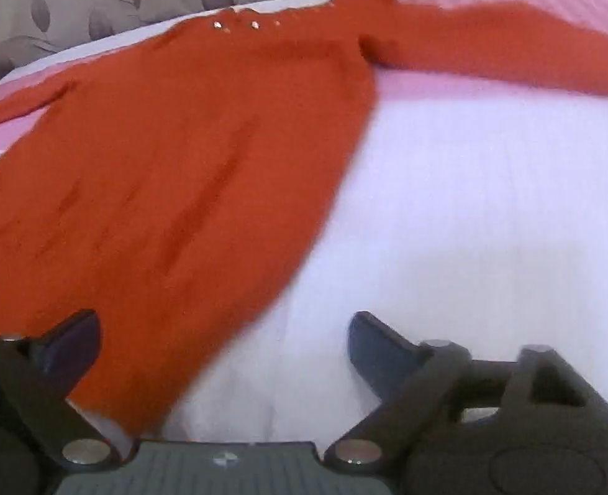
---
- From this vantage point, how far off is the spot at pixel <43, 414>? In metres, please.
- 0.061 m
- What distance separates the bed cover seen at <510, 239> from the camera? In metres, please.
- 0.188 m
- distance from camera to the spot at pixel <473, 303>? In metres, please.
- 0.170 m
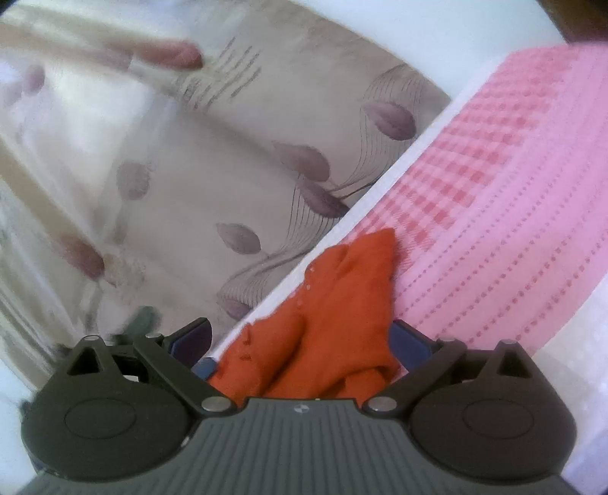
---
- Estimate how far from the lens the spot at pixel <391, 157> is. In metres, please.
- 0.396 m
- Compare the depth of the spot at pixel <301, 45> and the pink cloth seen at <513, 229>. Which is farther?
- The spot at pixel <301, 45>
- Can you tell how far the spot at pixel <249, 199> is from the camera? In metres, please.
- 0.466 m
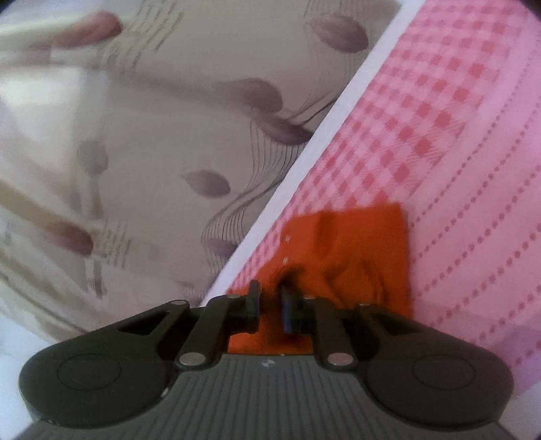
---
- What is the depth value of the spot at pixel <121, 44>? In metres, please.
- 0.240 m
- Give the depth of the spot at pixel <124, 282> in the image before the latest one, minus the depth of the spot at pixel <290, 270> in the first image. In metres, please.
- 0.345 m
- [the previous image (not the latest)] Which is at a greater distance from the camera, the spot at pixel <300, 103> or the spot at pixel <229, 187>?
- The spot at pixel <229, 187>
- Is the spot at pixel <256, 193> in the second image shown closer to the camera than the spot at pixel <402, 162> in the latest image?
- No
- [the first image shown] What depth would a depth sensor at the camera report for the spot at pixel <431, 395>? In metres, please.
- 0.078 m
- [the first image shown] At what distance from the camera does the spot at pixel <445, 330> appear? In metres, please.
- 0.163 m
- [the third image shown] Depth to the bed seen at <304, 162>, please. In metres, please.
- 0.330 m
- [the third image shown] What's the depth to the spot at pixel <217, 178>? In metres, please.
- 0.418 m
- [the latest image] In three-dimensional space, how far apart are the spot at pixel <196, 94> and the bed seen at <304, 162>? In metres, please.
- 0.183 m
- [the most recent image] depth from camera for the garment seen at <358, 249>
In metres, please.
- 0.142 m
